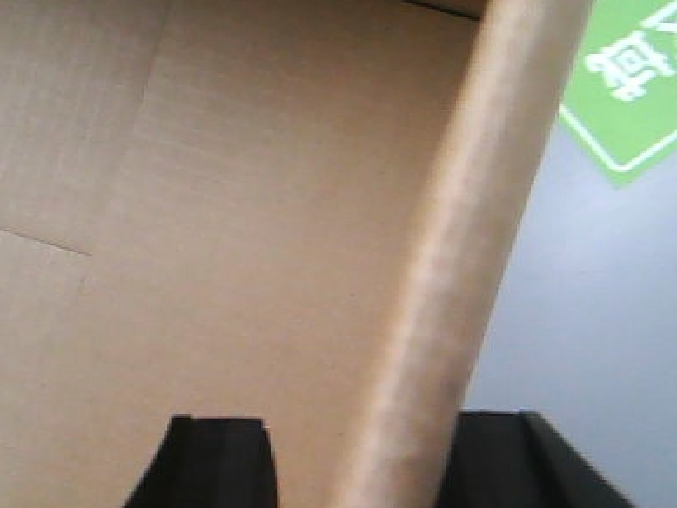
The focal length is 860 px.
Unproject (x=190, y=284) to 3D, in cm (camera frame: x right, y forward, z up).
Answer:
(-5.6, 32.2, -1.1)

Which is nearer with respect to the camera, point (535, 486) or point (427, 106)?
point (535, 486)

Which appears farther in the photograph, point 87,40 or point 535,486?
point 87,40

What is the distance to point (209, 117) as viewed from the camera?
324mm

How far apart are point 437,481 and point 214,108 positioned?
0.824ft

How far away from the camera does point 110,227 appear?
33.1 cm

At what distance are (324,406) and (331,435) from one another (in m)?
0.011

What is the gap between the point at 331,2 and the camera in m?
0.315

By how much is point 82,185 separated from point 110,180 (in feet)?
0.038

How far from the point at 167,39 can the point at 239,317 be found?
0.363 ft

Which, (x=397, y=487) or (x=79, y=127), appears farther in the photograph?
(x=79, y=127)

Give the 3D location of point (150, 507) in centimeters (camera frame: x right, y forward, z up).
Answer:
(-2.1, 9.7, -2.8)

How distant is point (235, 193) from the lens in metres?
0.322

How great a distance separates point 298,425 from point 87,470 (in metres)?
0.083

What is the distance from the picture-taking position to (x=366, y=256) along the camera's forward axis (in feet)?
1.029

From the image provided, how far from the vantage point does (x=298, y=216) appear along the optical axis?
1.043 ft

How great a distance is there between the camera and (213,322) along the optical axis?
1.047 feet

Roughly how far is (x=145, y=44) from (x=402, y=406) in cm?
27.3

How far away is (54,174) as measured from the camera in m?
0.337

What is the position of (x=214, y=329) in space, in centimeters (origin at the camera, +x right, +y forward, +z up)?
(-4.6, 31.8, -2.8)

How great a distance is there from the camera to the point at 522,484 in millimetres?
97
